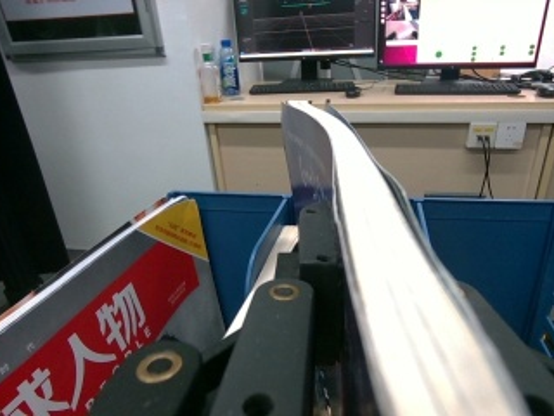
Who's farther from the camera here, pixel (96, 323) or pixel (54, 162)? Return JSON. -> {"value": "pixel (54, 162)"}
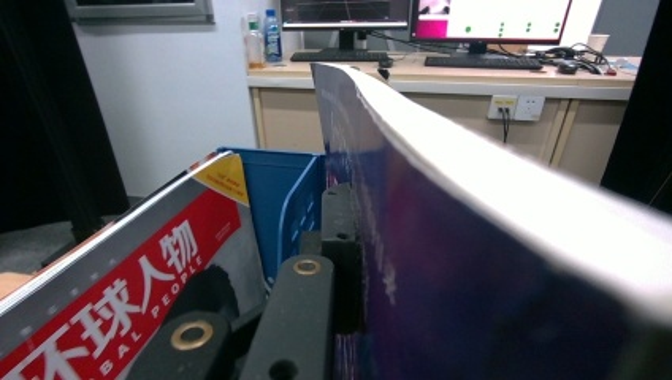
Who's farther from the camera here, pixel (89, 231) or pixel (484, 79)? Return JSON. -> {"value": "pixel (89, 231)"}
